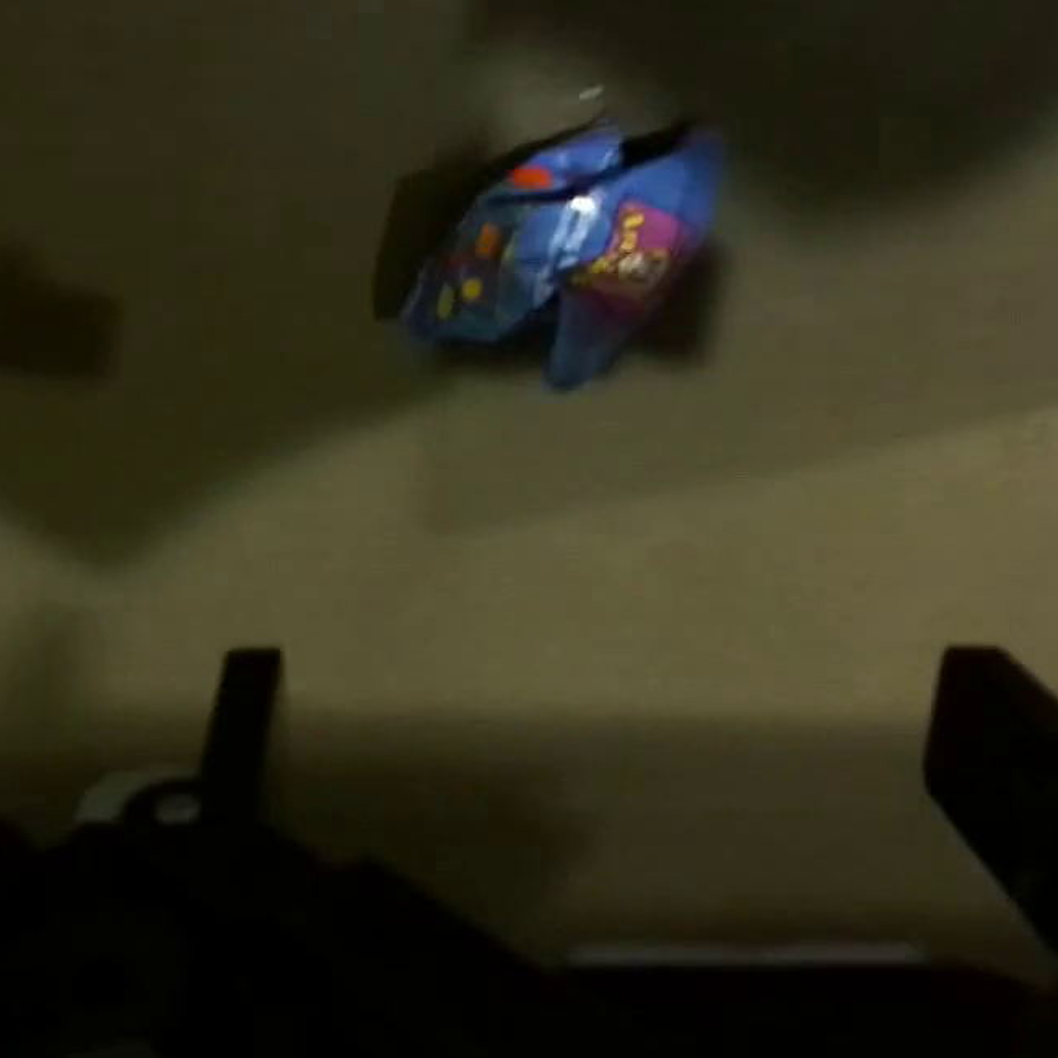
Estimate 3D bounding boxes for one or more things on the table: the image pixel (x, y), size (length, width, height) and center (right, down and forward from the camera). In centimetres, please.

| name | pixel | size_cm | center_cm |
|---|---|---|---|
| blue candy wrapper | [590, 233] | [7.0, 4.7, 3.1] | [0.7, -6.5, 28.0] |

